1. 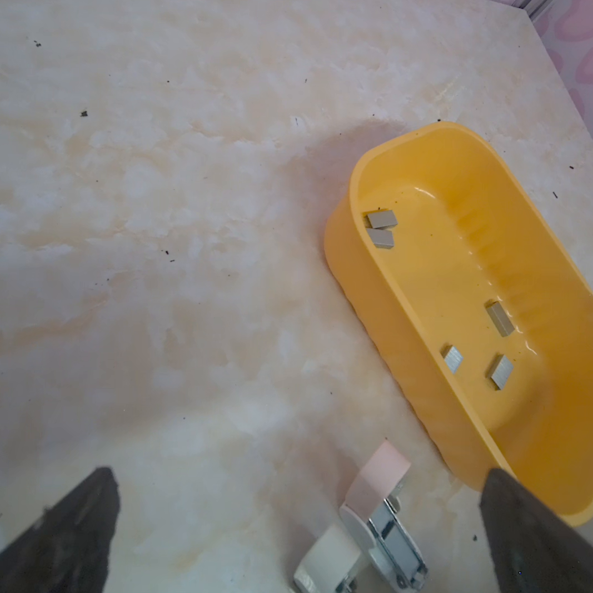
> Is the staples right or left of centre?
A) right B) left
A
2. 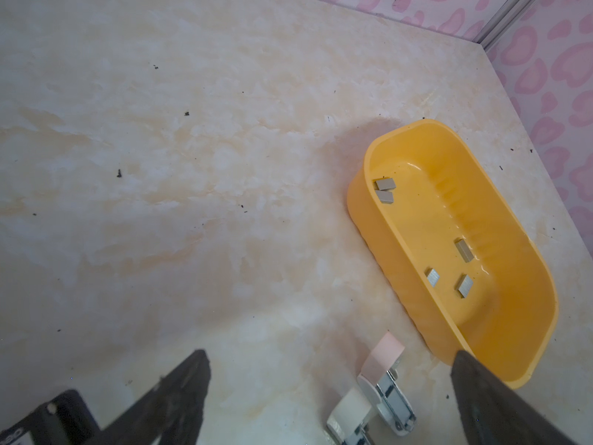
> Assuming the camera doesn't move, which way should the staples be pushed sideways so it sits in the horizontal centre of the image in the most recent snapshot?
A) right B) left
B
